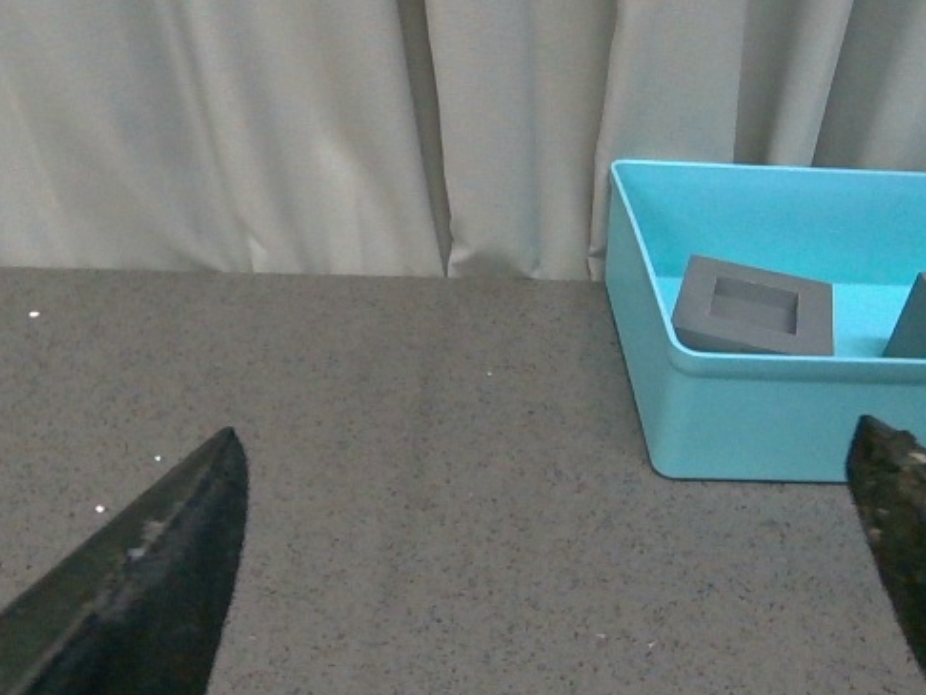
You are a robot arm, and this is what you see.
side shift to align with the box near (810, 419):
Right 0.179 metres.
tool tip to the box near (810, 419) along axis:
0.249 metres.
